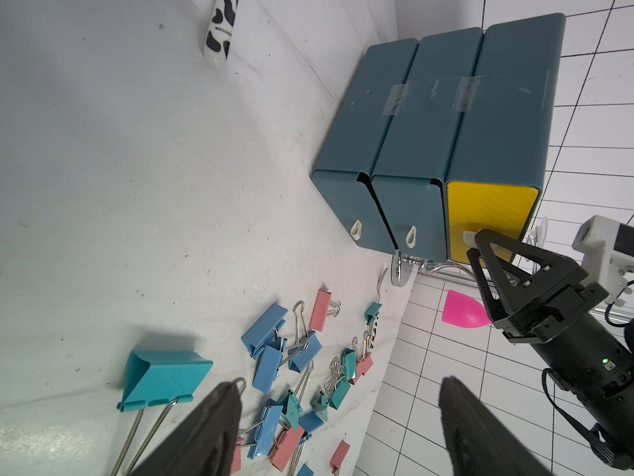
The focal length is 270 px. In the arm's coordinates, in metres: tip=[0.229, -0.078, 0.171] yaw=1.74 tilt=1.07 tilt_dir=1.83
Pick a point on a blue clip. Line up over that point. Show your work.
Blue clip: pixel (270, 323)
Spot straight below the gripper: (110, 279)
Offset right in the picture ≈ 0.111 m
Offset up in the picture ≈ -0.101 m
Picture right, in the arm's axes = (cos(yaw), sin(yaw)) = (cos(1.74), sin(1.74)) = (-0.168, 0.986)
Picture up, in the arm's axes = (-sin(yaw), cos(yaw)) = (-0.986, -0.168)
Move = offset right · picture right + offset up · picture up = 0.111 · (-0.168, 0.986) + (-0.101) · (-0.986, -0.168) = (0.081, 0.126) m
New position = tip + move = (0.229, -0.078) + (0.081, 0.126) = (0.310, 0.048) m
Distance to move = √(0.081² + 0.126²) = 0.150 m
Lined up to begin with (within 0.02 m)? 0.150 ≥ 0.02, so no
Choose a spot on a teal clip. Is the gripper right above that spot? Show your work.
Teal clip: pixel (164, 375)
Spot straight below the gripper: (110, 279)
Offset right in the picture ≈ 0.004 m
Offset up in the picture ≈ -0.068 m
Picture right, in the arm's axes = (cos(yaw), sin(yaw)) = (cos(1.74), sin(1.74)) = (-0.168, 0.986)
Picture up, in the arm's axes = (-sin(yaw), cos(yaw)) = (-0.986, -0.168)
Move = offset right · picture right + offset up · picture up = 0.004 · (-0.168, 0.986) + (-0.068) · (-0.986, -0.168) = (0.066, 0.015) m
New position = tip + move = (0.229, -0.078) + (0.066, 0.015) = (0.295, -0.063) m
Distance to move = √(0.066² + 0.015²) = 0.068 m
Lined up (within 0.02 m)? 0.068 ≥ 0.02, so no
